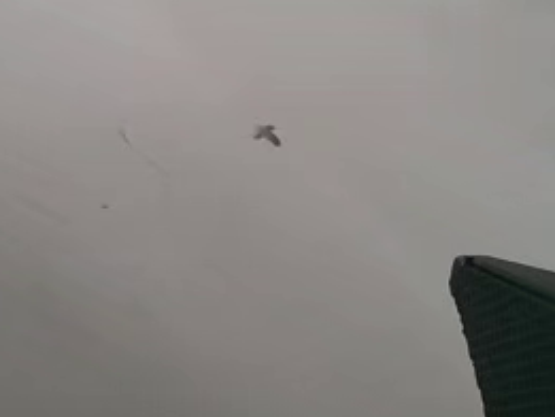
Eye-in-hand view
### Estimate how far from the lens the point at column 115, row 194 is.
Approximately 19.8 centimeters.

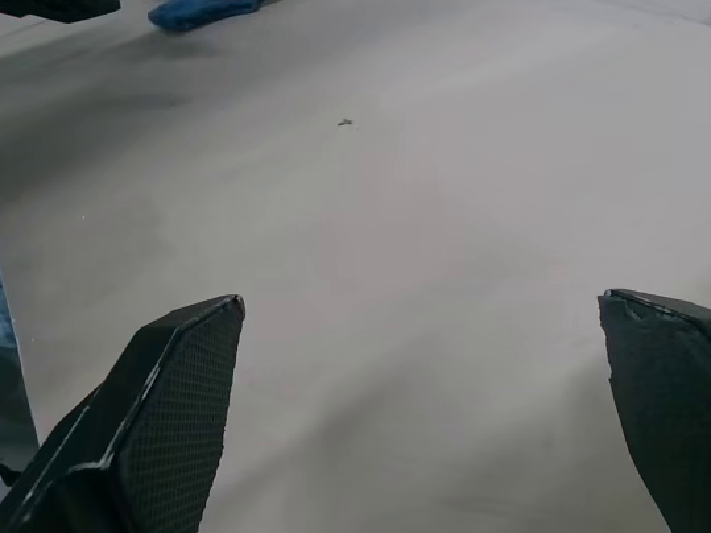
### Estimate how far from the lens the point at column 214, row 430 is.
Approximately 8.4 centimeters.

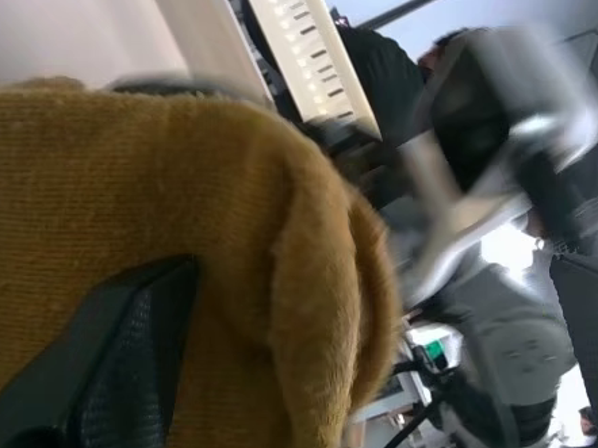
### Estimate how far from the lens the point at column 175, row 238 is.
Approximately 10.2 centimeters.

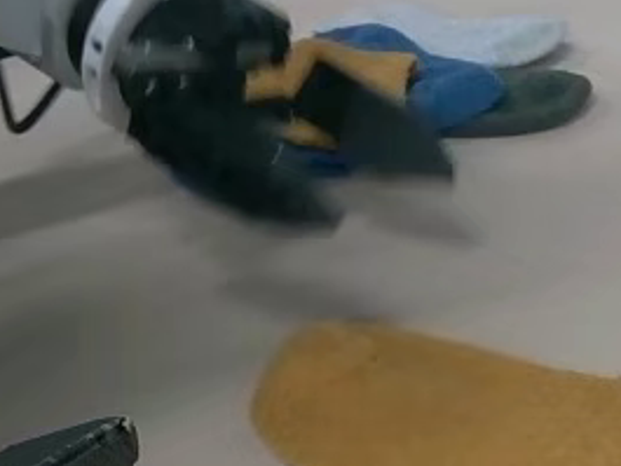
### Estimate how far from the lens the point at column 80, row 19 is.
Approximately 36.2 centimeters.

